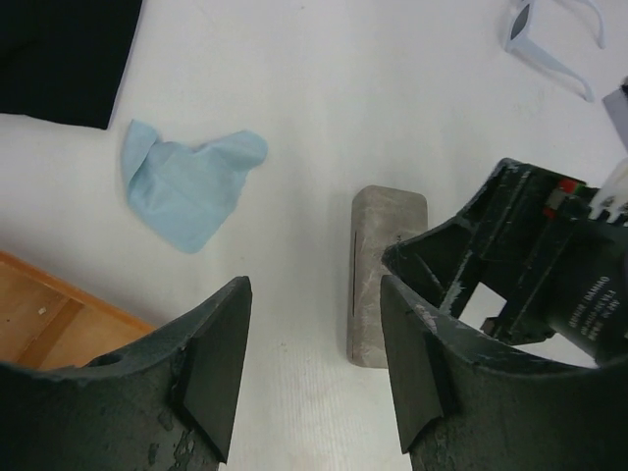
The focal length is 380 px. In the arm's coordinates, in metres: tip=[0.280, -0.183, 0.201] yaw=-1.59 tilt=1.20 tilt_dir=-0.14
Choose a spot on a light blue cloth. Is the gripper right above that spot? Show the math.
Light blue cloth: at (182, 188)
Spot straight below the gripper: (250, 322)
Gap right in the picture ≈ -0.064 m
Gap up in the picture ≈ 0.108 m
Picture right, in the arm's axes = (cos(yaw), sin(yaw)) = (cos(-1.59), sin(-1.59)) = (-0.019, -1.000)
Picture up, in the arm's axes = (-sin(yaw), cos(yaw)) = (1.000, -0.019)
Move = gap right × picture right + gap up × picture up = -0.064 × (-0.019, -1.000) + 0.108 × (1.000, -0.019) = (0.109, 0.062) m
New position = tip + move = (0.280, -0.183) + (0.109, 0.062) = (0.389, -0.121) m
Length of the move = √(0.109² + 0.062²) = 0.125 m
Lined up (within 0.02 m)? 0.125 ≥ 0.02, so no
